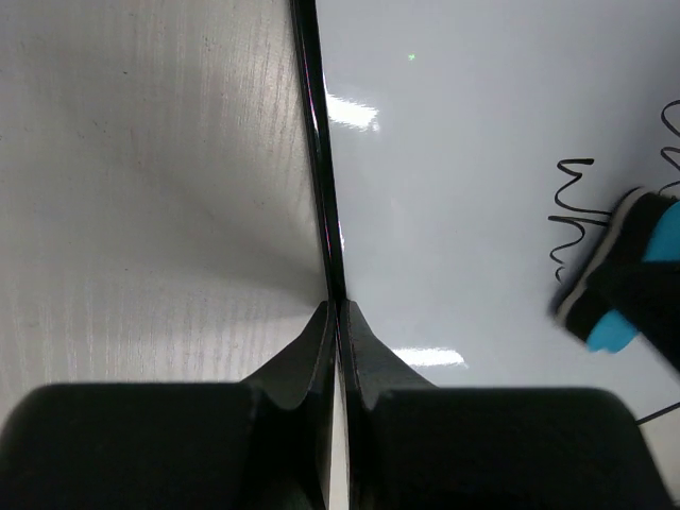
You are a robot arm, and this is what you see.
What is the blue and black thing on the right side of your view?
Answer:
It looks like a whiteboard eraser.
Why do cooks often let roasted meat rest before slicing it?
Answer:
Resting helps the meat hold on to its juices when it is cut.
Is the spot at pixel <71, 213> more remote from the camera than the eraser at <664, 236>? Reply YES or NO.
Answer:
NO
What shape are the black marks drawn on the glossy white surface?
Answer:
They are wavy, zigzagging squiggles.
what's the real distance the eraser at <664, 236> to the spot at pixel <10, 290>
Measure in cm.
Answer:
22.5 cm
Less than 16 cm between the lens and the spot at pixel <10, 290>? Reply YES or NO.
Answer:
YES
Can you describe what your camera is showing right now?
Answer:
My dark gripper fingers are at the bottom of the view, with their tips close together over a black strip. To the right of the strip is a glossy whiteboard with black scribbles and a blue and black eraser, and to the left is a pale, faintly streaked surface.
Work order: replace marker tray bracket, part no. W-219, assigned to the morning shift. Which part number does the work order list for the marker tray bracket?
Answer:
W-219
